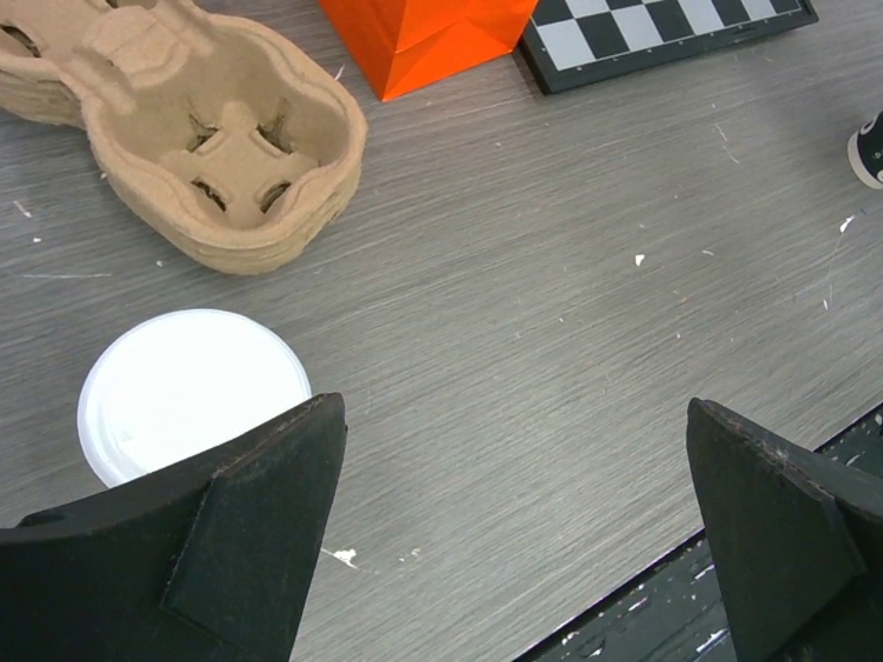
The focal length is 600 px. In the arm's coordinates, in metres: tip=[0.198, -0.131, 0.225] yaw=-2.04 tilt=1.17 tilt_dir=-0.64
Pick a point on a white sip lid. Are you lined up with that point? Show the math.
White sip lid: pixel (196, 375)
Spot straight below the gripper: (380, 455)
Offset right in the picture ≈ -0.091 m
Offset up in the picture ≈ 0.028 m
Picture right, in the arm's axes = (cos(yaw), sin(yaw)) = (cos(-2.04), sin(-2.04)) = (-0.452, -0.892)
Picture up, in the arm's axes = (-sin(yaw), cos(yaw)) = (0.892, -0.452)
Move = offset right × picture right + offset up × picture up = -0.091 × (-0.452, -0.892) + 0.028 × (0.892, -0.452) = (0.066, 0.069) m
New position = tip + move = (0.198, -0.131) + (0.066, 0.069) = (0.264, -0.062) m
Distance to move = √(0.066² + 0.069²) = 0.095 m
Lined up (within 0.02 m)? 0.095 ≥ 0.02, so no
